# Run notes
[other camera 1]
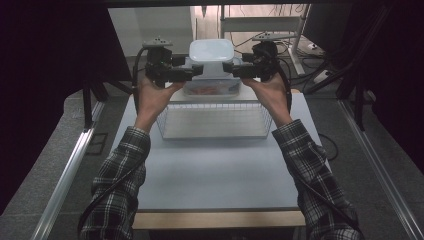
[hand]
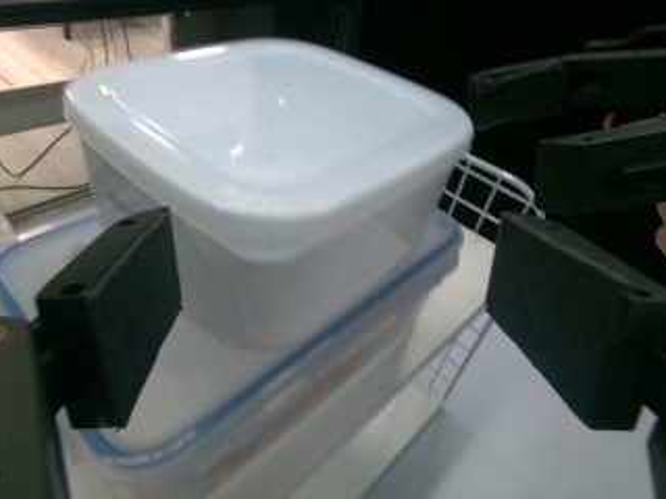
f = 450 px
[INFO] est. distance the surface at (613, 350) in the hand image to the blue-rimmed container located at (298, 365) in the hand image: 103 millimeters
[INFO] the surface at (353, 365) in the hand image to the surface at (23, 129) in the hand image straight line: 1687 millimeters
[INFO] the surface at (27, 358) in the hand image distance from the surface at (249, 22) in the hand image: 1834 millimeters
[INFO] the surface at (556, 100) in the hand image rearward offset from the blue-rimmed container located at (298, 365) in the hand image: 51 millimeters
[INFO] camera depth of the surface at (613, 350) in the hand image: 78 millimeters
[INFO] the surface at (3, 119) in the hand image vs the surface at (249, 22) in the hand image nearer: The surface at (3, 119) in the hand image
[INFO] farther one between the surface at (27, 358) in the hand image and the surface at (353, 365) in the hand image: The surface at (353, 365) in the hand image
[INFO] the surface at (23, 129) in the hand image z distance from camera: 1453 millimeters
